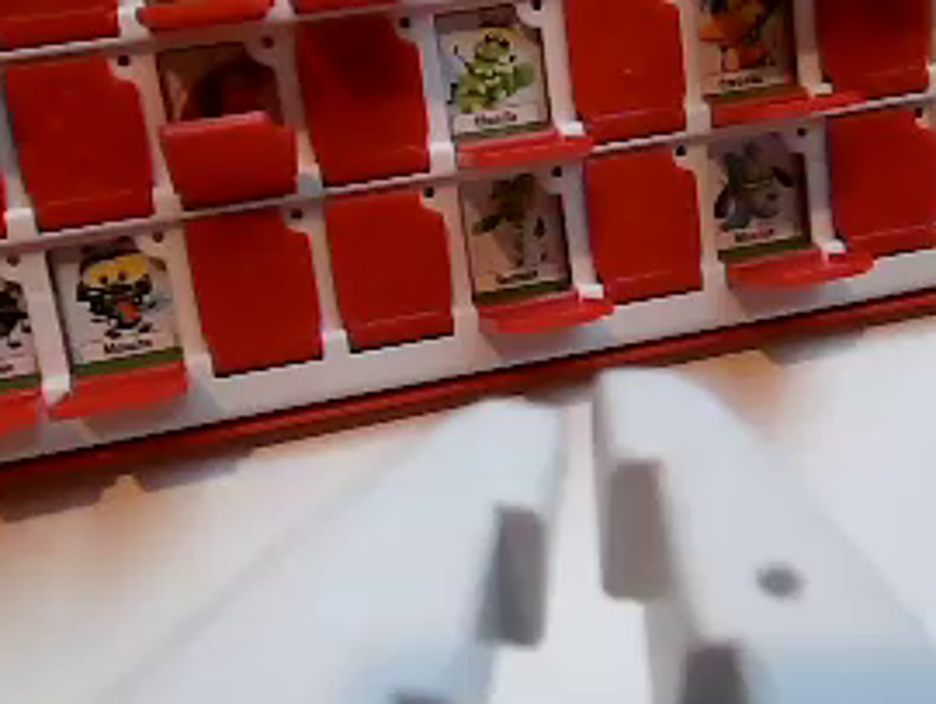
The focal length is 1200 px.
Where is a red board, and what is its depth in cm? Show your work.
Pixel: (78, 109)
Endpoints: (68, 61), (93, 222)
Span in pixels = √((93 - 68)² + (222 - 61)²) = 163 px
Real span ≈ 3.5 cm
Distance from the camera = focal length · real span / span in pixels = 1200 · 3.5 / 163 = 25.8 cm
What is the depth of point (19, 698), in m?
0.250
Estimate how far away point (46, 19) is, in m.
0.252
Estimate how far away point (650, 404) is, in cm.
10.2
